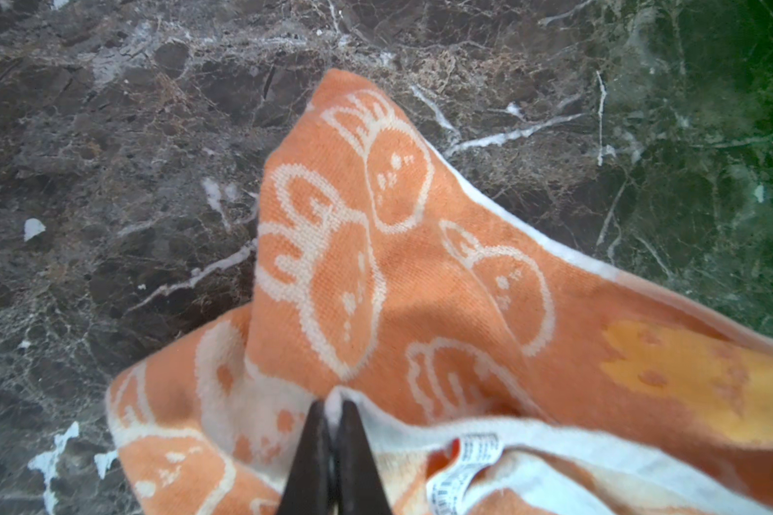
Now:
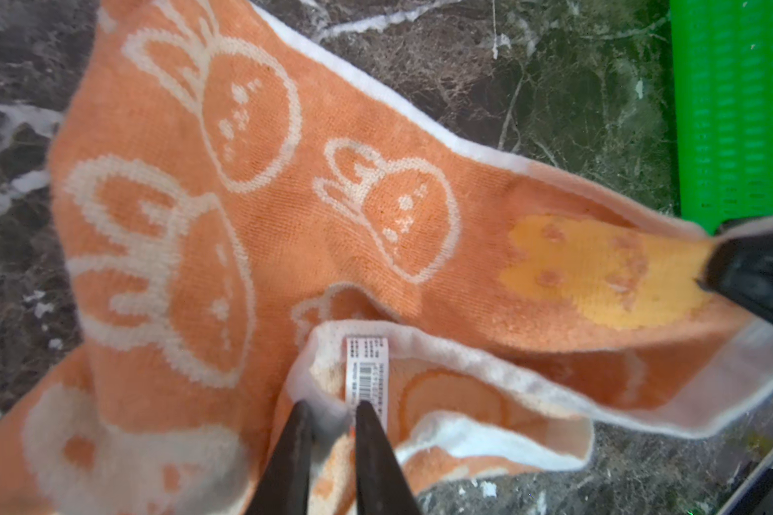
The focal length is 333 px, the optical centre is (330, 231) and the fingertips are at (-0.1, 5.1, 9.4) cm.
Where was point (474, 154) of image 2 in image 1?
[564, 255]
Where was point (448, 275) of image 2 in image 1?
[551, 356]
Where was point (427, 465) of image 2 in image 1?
[500, 509]
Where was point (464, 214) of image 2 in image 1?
[558, 304]
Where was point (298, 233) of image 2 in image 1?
[429, 275]
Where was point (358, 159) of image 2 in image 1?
[463, 240]
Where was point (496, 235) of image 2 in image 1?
[592, 330]
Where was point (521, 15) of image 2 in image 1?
[627, 128]
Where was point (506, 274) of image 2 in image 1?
[609, 367]
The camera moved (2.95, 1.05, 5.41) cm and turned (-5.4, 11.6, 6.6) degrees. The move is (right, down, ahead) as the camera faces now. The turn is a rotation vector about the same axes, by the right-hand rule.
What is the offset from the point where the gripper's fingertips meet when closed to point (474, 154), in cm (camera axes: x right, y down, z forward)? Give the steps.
In image 1: (564, 255)
Lens distortion: small, but non-square pixels can throw off triangulation
Depth by eye ≈ 14.1 cm
Right of the camera ≈ 6.1 cm
Down from the camera ≈ -3.1 cm
From the fingertips = (right, down, depth) - fingertips = (6.1, -3.1, 14.1) - (-0.1, 5.1, 9.4) = (6.2, -8.2, 4.7) cm
Between the fingers? no
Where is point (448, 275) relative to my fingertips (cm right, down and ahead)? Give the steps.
In image 1: (551, 356)
Lens distortion: small, but non-square pixels can throw off triangulation
Depth by eye ≈ 13.5 cm
Right of the camera = (x - centre x) * depth / focal length = (448 - 330) * 13.5 / 333 = 4.8 cm
Down from the camera = (y - centre y) * depth / focal length = (275 - 231) * 13.5 / 333 = 1.8 cm
From the fingertips = (right, down, depth) - fingertips = (4.8, 1.8, 13.5) - (-0.1, 5.1, 9.4) = (4.9, -3.3, 4.1) cm
Between the fingers? no
